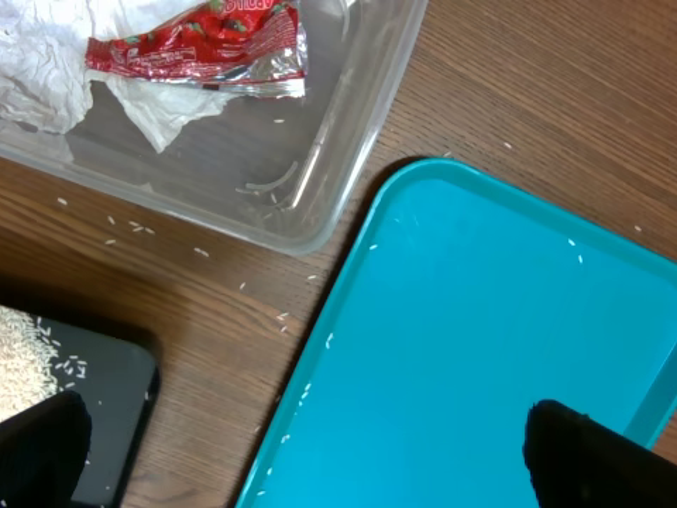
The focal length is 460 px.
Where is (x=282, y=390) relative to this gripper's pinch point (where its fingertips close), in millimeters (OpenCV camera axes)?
(-36, 71, 255)

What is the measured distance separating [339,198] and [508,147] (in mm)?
177

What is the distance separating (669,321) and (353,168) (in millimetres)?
323

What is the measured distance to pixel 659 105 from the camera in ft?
1.161

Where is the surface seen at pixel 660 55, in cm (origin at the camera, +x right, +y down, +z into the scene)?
(23.4, -14.4, 34.7)

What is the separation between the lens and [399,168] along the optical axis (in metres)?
0.332

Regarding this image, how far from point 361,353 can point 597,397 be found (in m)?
0.206

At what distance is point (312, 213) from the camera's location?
1.065 feet

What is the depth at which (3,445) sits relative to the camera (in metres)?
0.067

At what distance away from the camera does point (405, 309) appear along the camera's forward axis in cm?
35.0

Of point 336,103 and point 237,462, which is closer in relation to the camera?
point 336,103

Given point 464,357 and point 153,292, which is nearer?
point 153,292

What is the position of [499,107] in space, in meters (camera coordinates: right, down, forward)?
(0.115, -0.104, 0.335)

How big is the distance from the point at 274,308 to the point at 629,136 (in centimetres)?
29.5

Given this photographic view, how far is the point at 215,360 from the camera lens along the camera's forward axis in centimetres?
33.7

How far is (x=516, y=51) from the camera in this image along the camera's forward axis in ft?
1.080

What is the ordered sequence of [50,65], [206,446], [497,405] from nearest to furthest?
[50,65]
[206,446]
[497,405]

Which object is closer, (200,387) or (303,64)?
(303,64)

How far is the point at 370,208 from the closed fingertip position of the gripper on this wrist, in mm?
234

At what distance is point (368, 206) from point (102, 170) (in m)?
0.185

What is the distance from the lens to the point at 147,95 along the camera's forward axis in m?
0.273

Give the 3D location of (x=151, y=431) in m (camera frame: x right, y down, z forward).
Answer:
(-0.143, 0.135, 0.340)

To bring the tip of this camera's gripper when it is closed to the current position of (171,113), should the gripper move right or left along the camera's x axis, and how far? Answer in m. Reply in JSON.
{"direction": "left", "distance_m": 0.097}

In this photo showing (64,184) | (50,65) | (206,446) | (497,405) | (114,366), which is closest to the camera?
(50,65)

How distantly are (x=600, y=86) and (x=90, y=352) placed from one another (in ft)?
1.365

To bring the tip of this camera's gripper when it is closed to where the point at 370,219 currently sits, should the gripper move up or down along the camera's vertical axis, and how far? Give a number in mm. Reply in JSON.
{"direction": "up", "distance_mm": 58}

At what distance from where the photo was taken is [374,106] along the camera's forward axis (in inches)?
8.66
